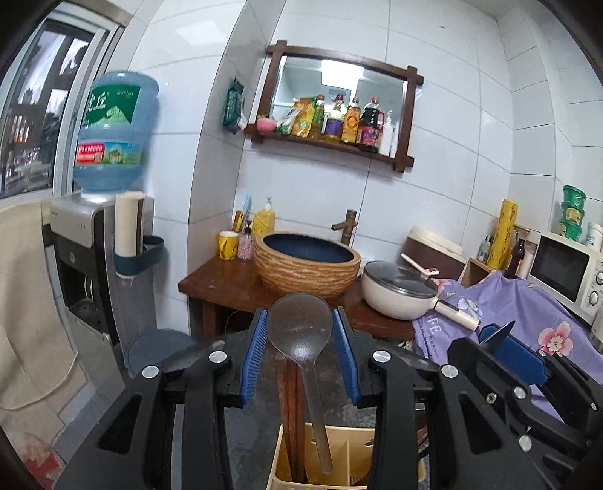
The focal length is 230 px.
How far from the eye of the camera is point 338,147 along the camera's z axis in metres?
0.897

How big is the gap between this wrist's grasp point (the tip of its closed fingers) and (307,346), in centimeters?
2.5

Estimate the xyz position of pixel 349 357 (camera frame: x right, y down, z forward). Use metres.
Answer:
(0.018, 0.039, 0.079)

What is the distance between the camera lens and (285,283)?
2.302 feet

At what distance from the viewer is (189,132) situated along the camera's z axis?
0.607 m

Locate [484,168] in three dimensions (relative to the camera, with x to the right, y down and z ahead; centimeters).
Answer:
(99.7, -46.1, 89.6)

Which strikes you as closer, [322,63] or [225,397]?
[225,397]

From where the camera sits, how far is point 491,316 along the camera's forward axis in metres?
0.654

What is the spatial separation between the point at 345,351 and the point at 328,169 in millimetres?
1007

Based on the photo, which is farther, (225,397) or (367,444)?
(367,444)

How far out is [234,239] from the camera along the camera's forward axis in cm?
94.5

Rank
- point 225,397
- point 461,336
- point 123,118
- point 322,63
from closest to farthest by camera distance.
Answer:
point 225,397 < point 123,118 < point 461,336 < point 322,63

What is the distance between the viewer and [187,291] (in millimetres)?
685

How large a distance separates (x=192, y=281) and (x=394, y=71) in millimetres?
1260

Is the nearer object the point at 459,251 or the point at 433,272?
the point at 433,272

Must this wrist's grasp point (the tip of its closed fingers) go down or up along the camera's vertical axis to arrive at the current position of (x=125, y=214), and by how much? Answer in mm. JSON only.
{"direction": "up", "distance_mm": 136}

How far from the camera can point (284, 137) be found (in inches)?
35.41

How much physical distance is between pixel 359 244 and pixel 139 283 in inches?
37.62

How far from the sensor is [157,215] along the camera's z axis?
0.692m

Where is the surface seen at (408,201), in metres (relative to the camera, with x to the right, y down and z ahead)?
(0.510, -0.248, 0.999)

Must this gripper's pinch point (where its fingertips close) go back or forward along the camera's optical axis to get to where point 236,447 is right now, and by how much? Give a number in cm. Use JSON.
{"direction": "forward", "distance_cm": 11.6}

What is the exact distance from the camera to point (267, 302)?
695 millimetres

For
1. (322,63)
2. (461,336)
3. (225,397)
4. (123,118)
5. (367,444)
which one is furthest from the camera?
(322,63)

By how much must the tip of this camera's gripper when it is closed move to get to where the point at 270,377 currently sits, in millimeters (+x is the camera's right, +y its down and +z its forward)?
(-61, 212, 282)

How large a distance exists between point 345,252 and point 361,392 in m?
0.852

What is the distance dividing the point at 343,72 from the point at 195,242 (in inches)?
40.11

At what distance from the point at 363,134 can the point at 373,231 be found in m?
0.449
